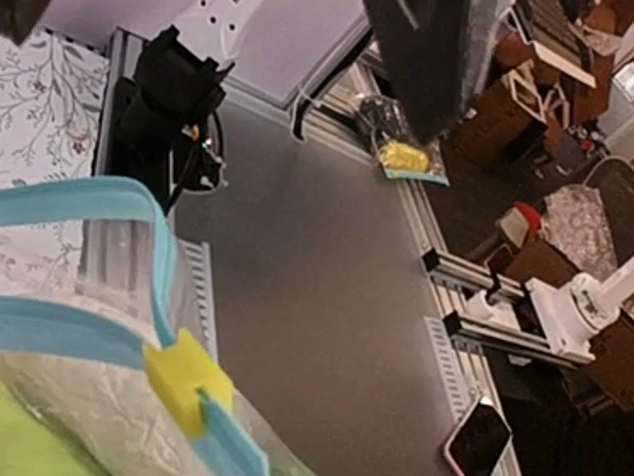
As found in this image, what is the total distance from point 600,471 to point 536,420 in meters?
0.161

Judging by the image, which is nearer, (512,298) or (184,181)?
(184,181)

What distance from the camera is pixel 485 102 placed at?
3.524 metres

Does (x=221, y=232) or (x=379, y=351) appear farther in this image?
(x=379, y=351)

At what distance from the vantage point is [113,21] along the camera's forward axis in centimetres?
71.0

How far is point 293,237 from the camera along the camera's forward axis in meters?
0.689

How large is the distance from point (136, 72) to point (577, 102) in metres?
4.679

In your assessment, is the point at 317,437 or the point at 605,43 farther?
the point at 605,43

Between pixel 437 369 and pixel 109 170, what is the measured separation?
465mm

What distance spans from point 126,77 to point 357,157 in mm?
409

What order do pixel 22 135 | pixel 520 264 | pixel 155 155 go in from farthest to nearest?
1. pixel 520 264
2. pixel 155 155
3. pixel 22 135

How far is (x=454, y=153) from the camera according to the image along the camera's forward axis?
143.16 inches

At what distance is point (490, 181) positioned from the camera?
374.9 cm

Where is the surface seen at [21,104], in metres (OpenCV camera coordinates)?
(-0.300, -0.137, 0.527)

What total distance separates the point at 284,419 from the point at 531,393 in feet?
1.864

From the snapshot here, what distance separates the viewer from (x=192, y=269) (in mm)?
554

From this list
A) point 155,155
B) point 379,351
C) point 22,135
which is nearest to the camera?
point 22,135

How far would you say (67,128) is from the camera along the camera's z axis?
1.812ft

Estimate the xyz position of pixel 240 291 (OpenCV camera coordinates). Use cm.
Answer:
(-7.7, 5.4, 58.0)

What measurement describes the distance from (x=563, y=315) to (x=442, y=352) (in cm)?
34.4

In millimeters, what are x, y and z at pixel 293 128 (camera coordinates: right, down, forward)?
(-34, -162, 850)

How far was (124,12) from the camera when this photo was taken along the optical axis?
2.314 ft

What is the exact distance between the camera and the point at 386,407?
0.617 m
